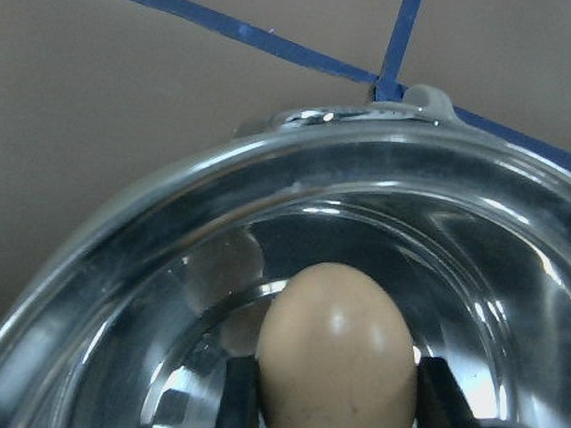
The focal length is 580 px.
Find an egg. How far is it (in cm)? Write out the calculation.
Position in the image: (335, 353)
Edges: (260, 373), (414, 373)
Size in the image = 414 - 260 = 154 px
Actual size ≈ 4.1 cm
Depth = focal length · actual size / size in the image = 580 · 4.1 / 154 = 15.4 cm
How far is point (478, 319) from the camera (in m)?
0.24
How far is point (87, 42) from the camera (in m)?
0.26
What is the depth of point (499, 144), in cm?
17.0
